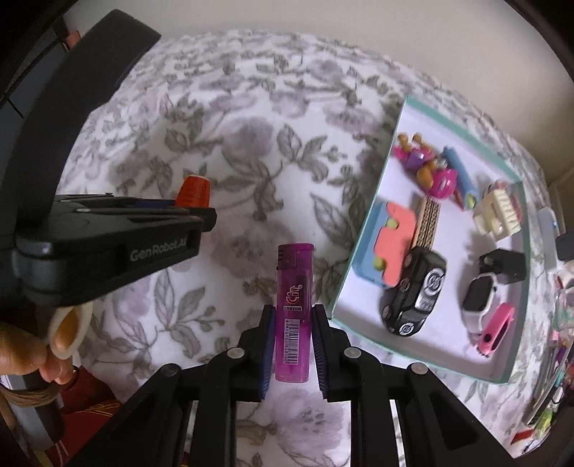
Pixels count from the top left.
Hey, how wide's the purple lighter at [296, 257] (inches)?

About 0.7 in.

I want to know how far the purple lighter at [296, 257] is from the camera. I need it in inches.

The purple lighter at [296, 257] sits about 4.8 in away.

